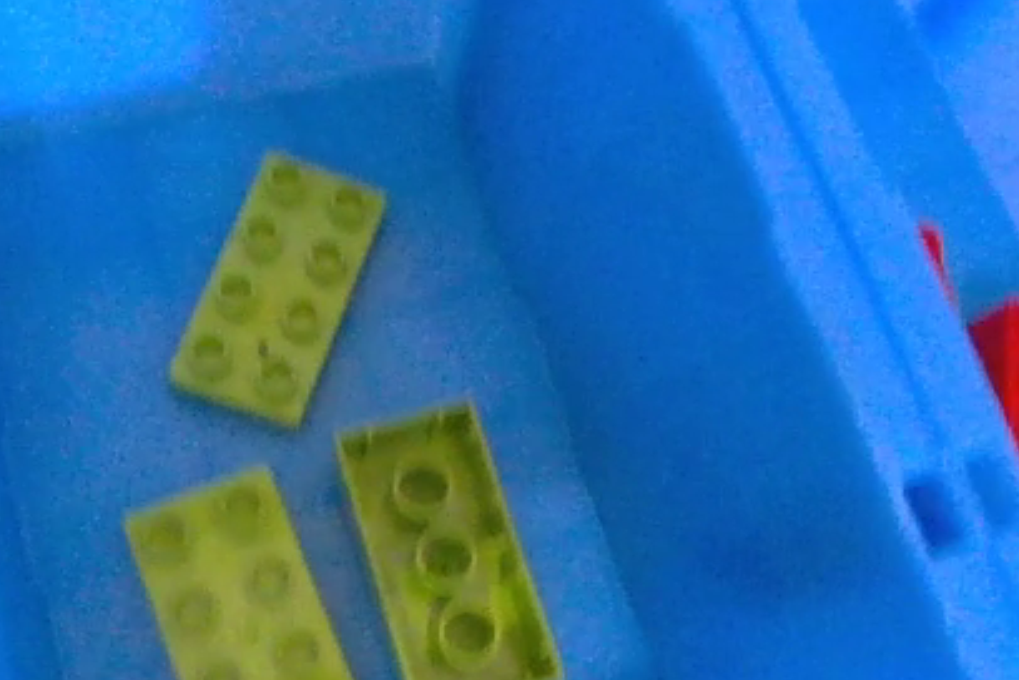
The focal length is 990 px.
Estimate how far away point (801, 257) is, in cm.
14.2
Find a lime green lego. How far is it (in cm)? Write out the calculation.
Position in the image: (254, 350)
Edges: (216, 264), (342, 314)
Size in the image = sqrt((342 - 216)^2 + (314 - 264)^2) = 136 px
Real size ≈ 3.1 cm
Depth = focal length * real size / size in the image = 990 * 3.1 / 136 = 22.6 cm
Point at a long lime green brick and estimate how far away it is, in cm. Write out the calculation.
Position in the image: (259, 663)
Edges: (175, 669), (322, 610)
Size in the image = sqrt((322 - 175)^2 + (669 - 610)^2) = 158 px
Real size ≈ 3.1 cm
Depth = focal length * real size / size in the image = 990 * 3.1 / 158 = 19.4 cm
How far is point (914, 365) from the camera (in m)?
0.139
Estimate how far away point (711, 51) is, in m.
0.150
